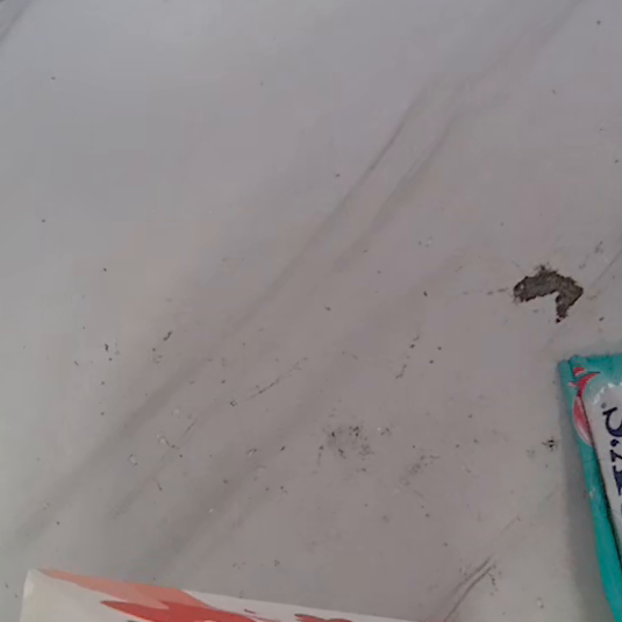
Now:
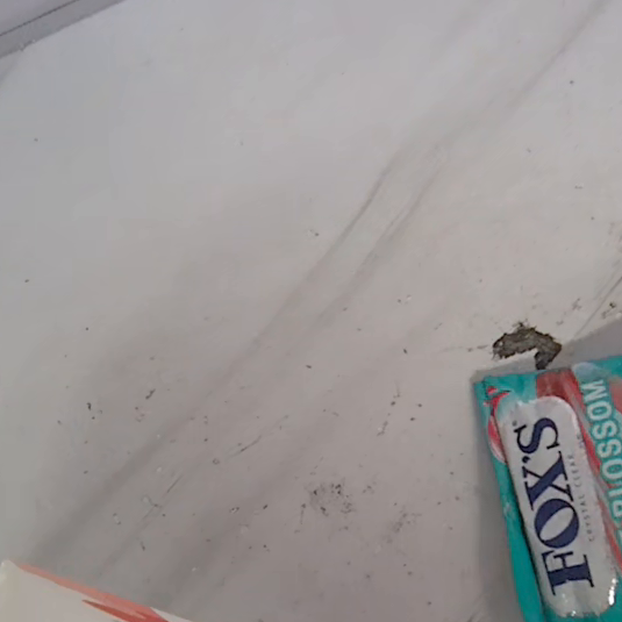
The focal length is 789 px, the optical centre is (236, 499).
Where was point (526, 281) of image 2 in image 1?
[548, 224]
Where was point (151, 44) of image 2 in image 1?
out of view
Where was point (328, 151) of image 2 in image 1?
[350, 91]
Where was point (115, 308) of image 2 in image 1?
[133, 249]
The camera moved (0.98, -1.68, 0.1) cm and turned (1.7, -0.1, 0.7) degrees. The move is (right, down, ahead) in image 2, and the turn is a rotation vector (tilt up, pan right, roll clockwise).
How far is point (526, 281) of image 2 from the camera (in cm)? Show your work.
Match in image 1: (548, 224)
Lens distortion: small, but non-square pixels can throw off triangulation
Estimated depth: about 40.0 cm
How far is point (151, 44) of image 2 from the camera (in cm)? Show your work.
Match in image 1: out of view, so can't triangulate
Estimated depth: about 46.4 cm
